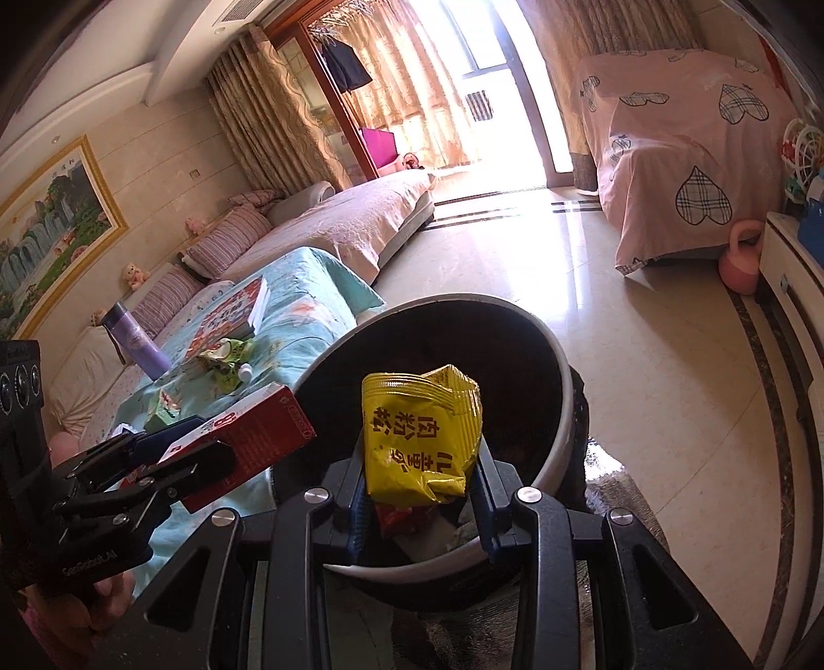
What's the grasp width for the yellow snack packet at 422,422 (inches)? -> 1.5 in
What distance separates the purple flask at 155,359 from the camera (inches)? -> 19.7 in
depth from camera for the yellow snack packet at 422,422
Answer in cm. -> 10.2 cm
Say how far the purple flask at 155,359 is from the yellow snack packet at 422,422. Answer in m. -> 0.685 m
